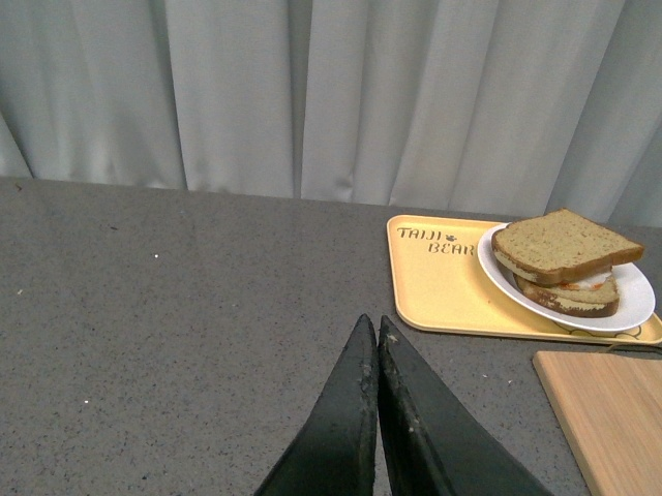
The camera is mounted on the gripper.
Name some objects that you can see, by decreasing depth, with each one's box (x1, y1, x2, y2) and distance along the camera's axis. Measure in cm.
gray curtain: [0, 0, 662, 226]; 57.3 cm
yellow tray: [387, 215, 662, 344]; 52.2 cm
white plate: [478, 224, 655, 334]; 48.3 cm
bread sandwich: [491, 209, 644, 317]; 46.2 cm
wooden cutting board: [534, 351, 662, 496]; 37.3 cm

